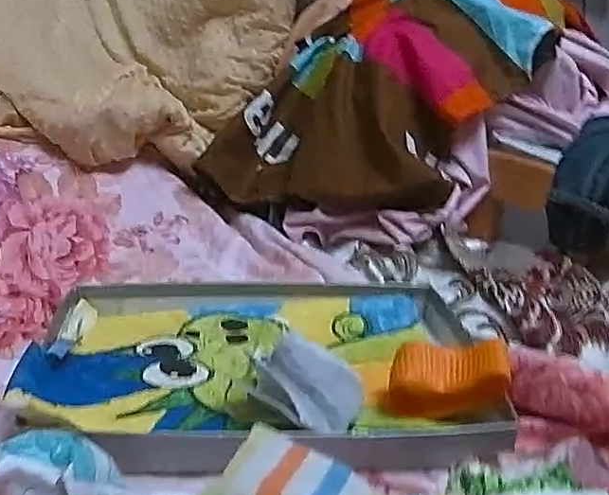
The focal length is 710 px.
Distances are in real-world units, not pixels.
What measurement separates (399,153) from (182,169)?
296 millimetres

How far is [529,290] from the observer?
662 mm

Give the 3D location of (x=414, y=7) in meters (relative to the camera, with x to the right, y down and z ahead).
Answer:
(0.153, -0.318, 0.893)

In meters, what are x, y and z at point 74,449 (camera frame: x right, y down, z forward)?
(-0.131, 0.114, 0.378)

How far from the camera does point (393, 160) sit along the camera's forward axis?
2.671ft

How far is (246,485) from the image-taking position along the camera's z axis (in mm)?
334

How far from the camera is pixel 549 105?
0.91 metres

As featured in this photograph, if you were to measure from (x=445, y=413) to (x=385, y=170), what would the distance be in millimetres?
363

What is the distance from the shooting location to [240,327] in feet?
2.18

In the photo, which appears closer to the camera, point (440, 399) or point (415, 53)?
point (440, 399)

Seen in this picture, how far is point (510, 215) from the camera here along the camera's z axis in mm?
863

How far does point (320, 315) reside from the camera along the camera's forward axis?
69.0 centimetres

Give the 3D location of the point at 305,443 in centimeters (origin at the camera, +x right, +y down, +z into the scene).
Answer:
(0.2, 12.8, 45.6)

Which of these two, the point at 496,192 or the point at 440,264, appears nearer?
the point at 440,264

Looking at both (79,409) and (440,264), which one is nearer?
(79,409)

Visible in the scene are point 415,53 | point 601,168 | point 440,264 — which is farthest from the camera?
point 415,53

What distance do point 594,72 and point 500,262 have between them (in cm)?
44.5

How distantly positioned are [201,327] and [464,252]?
0.30 meters

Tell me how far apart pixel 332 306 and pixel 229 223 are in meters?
0.24

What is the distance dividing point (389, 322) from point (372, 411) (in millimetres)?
155

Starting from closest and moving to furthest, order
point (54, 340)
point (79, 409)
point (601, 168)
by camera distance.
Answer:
1. point (79, 409)
2. point (54, 340)
3. point (601, 168)

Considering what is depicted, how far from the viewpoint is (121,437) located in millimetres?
441

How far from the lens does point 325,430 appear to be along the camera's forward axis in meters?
0.50
